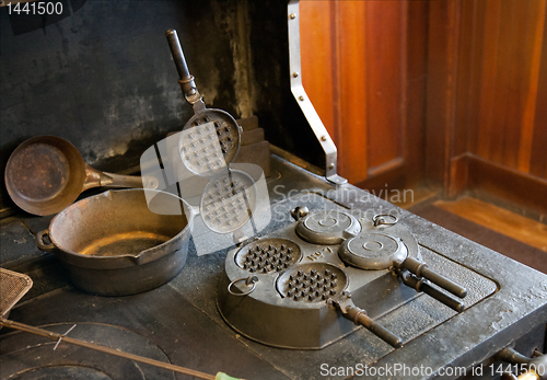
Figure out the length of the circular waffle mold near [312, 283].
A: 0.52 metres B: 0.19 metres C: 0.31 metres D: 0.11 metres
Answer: D: 0.11 metres
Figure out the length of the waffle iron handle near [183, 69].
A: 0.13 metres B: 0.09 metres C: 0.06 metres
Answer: A: 0.13 metres
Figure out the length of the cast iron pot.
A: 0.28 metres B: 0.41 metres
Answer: A: 0.28 metres
